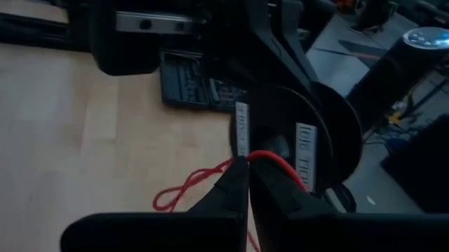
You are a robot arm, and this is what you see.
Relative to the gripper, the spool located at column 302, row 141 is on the right.
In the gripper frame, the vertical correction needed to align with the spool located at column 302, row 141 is 0.6 cm up.
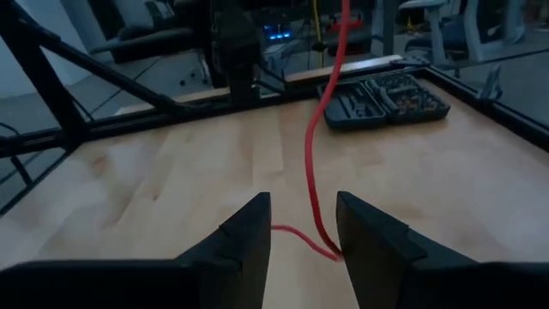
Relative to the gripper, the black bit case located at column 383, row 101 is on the right.
